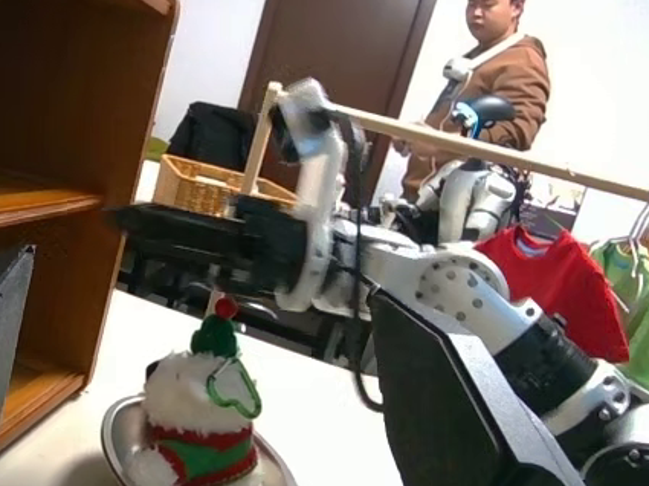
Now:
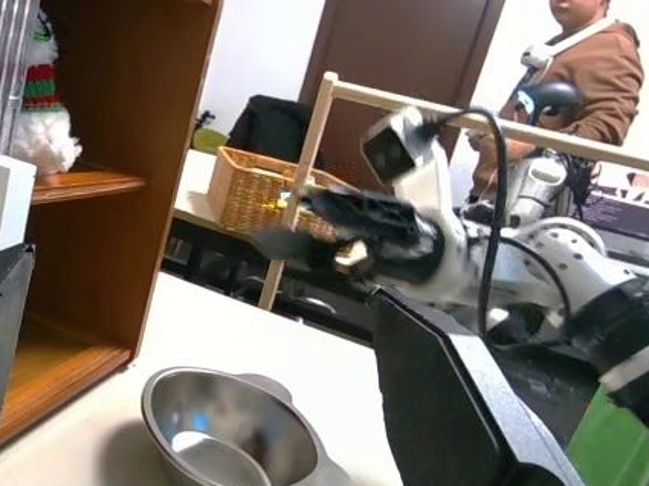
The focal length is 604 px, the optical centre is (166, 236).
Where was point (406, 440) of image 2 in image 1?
on the gripper
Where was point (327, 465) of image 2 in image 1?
out of view
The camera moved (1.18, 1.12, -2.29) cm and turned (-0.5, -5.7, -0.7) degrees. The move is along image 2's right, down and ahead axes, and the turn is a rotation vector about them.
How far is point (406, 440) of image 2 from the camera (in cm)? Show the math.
Match in image 1: it moves with the camera, so can't triangulate
Depth by eye ≈ 9.4 cm
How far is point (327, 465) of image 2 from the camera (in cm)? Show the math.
Match in image 1: out of view, so can't triangulate
Depth by eye ≈ 38.0 cm
